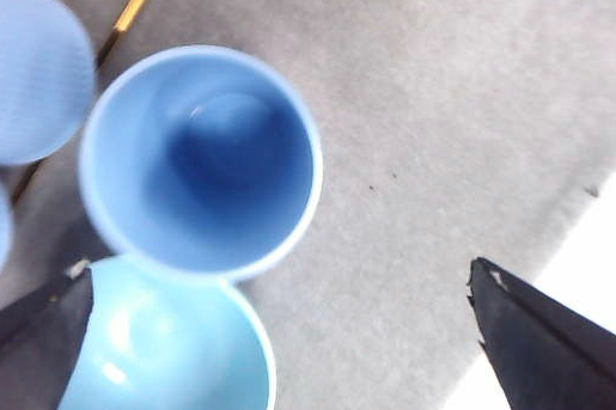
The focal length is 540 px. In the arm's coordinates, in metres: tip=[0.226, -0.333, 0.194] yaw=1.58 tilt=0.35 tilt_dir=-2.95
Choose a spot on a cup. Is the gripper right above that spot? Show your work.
Cup: pixel (200, 152)
Where the gripper would land: (307, 198)
Gap right in the picture ~ -0.057 m
Gap up in the picture ~ 0.027 m
Picture right, in the arm's axes = (cos(yaw), sin(yaw)) = (cos(1.58), sin(1.58)) = (-0.009, 1.000)
Picture up, in the arm's axes = (-sin(yaw), cos(yaw)) = (-1.000, -0.009)
Move = gap right * picture right + gap up * picture up = -0.057 * (-0.009, 1.000) + 0.027 * (-1.000, -0.009) = (-0.026, -0.057) m
Target = tip + move = (0.226, -0.333) + (-0.026, -0.057) = (0.200, -0.390) m
Length of the move = sqrt((-0.026)**2 + (-0.057)**2) = 0.063 m
Lined up (within 0.02 m)? 0.063 >= 0.02, so no
